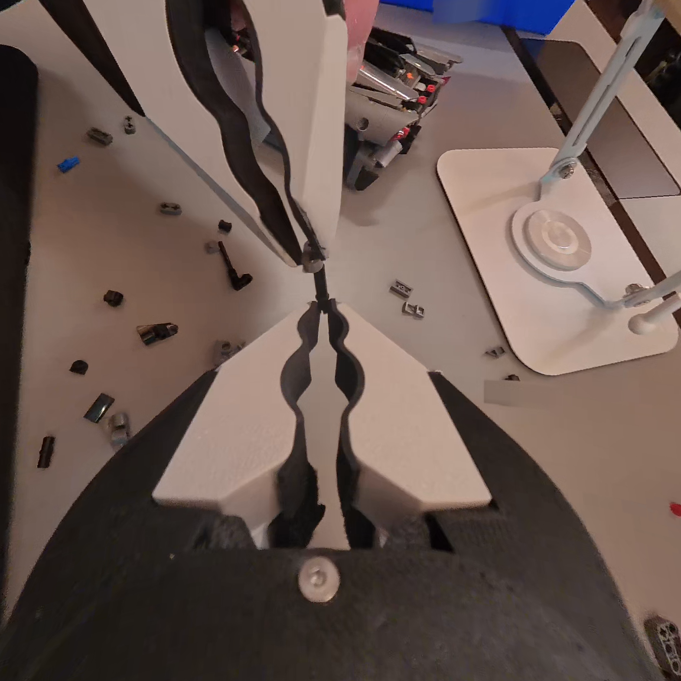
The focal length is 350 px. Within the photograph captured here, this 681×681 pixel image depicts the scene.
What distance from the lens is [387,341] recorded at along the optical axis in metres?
0.11

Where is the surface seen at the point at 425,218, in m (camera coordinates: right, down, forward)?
(0.072, -0.107, 0.307)

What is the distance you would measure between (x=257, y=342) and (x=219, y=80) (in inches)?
3.49

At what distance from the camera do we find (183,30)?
91mm

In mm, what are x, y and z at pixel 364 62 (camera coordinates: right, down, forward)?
(16, -203, 253)

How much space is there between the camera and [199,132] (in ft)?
0.33

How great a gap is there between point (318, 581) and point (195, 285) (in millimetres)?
224

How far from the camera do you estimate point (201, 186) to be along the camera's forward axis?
268 millimetres

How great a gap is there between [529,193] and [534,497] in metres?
0.35

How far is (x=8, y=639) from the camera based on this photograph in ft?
0.15

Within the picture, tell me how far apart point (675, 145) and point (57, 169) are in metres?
0.64

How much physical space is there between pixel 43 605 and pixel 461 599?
5.9 centimetres

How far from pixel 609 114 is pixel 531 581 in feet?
1.83

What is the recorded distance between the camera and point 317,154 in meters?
0.10

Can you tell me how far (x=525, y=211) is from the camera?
0.32m

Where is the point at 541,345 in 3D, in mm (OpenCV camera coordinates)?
(154, 3, 280)

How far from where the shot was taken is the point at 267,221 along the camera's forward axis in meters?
0.11

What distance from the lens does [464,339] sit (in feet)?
0.89
